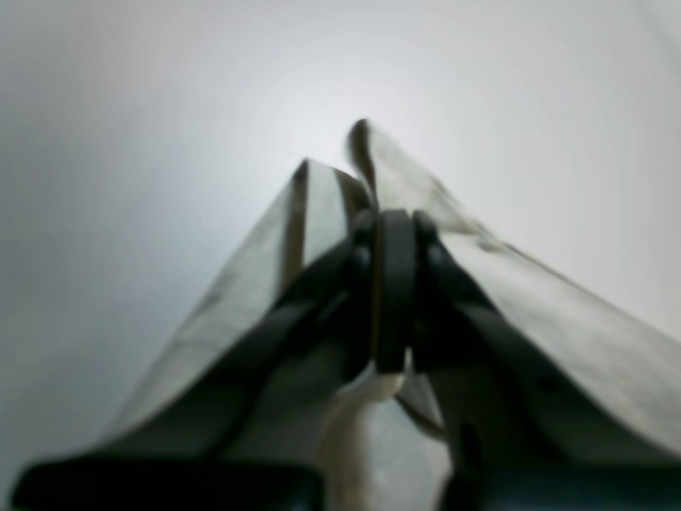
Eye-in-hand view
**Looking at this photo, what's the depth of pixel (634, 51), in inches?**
Approx. 8.5 inches.

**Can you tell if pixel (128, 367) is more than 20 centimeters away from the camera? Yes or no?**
No.

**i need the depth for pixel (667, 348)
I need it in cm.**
Approx. 18.0 centimeters.

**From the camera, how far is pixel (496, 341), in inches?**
Approx. 2.7 inches.

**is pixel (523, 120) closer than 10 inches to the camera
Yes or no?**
Yes.

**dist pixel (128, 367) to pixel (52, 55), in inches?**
Approx. 4.5 inches.

